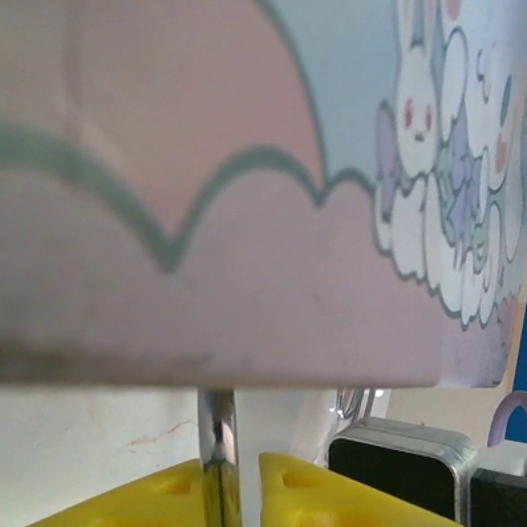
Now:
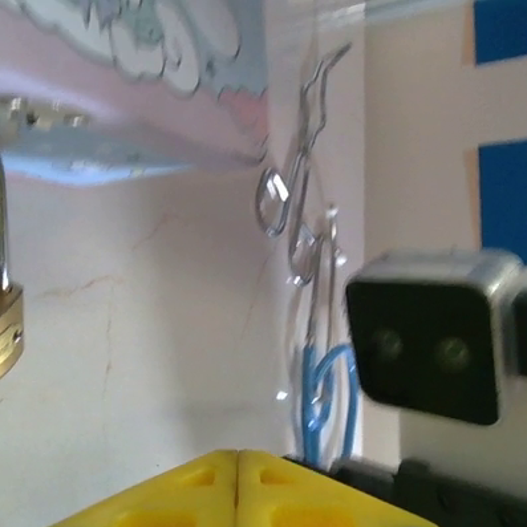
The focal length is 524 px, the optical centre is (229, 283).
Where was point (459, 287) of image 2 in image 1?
moved
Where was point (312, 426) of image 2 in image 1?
out of view
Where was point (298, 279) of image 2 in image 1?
[339, 411]
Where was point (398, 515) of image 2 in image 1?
on the gripper
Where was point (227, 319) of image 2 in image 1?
hidden
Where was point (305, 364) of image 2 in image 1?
hidden
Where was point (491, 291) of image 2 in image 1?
moved
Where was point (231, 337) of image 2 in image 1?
hidden
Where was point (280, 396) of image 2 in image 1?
out of view
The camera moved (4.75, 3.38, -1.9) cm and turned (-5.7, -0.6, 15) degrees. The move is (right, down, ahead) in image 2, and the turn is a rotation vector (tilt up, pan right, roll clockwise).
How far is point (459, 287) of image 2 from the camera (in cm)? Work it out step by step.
In image 1: it moved, so can't triangulate
Depth ≈ 12.7 cm
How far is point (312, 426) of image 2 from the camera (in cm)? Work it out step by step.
In image 1: out of view, so can't triangulate
Depth ≈ 39.2 cm
